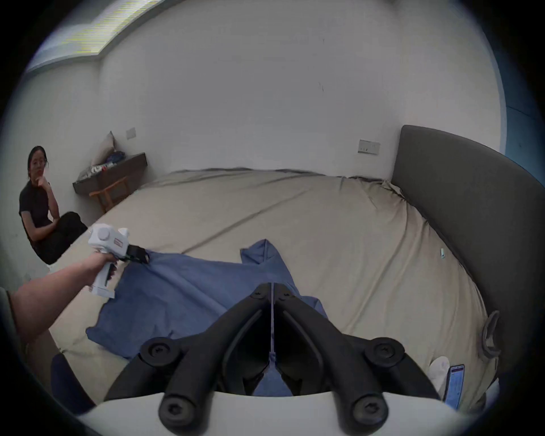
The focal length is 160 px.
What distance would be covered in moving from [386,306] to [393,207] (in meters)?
0.645

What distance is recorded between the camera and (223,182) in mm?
989

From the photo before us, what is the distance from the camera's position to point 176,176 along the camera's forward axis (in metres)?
1.176

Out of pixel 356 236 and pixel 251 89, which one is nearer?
pixel 356 236

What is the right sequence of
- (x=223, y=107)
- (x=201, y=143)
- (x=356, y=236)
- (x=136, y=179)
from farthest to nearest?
1. (x=136, y=179)
2. (x=201, y=143)
3. (x=223, y=107)
4. (x=356, y=236)

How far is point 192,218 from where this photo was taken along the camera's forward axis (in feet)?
2.102

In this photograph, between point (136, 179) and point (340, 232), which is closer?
point (340, 232)

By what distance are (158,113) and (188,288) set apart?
1502 millimetres

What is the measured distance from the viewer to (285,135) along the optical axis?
3.430ft

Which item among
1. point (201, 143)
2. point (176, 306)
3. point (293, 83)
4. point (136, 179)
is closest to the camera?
point (176, 306)

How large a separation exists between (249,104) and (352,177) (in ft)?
3.049

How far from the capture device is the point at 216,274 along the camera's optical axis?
15.63 inches

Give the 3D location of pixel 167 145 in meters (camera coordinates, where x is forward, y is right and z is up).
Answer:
(1.165, -0.946, 0.659)

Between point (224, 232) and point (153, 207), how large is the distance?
1.705 ft

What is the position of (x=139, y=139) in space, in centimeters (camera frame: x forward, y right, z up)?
(113.3, -134.4, 79.7)

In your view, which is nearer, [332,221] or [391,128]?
[332,221]

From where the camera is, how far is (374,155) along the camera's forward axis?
1.010m

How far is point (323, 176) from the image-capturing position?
1.110 m

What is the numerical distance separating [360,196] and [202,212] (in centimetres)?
83.0

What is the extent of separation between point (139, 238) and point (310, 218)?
28.02 inches

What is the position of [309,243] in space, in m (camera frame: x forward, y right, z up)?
(0.514, 0.122, -0.083)

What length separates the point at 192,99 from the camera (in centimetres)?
93.1

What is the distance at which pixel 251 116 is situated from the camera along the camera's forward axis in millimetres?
991
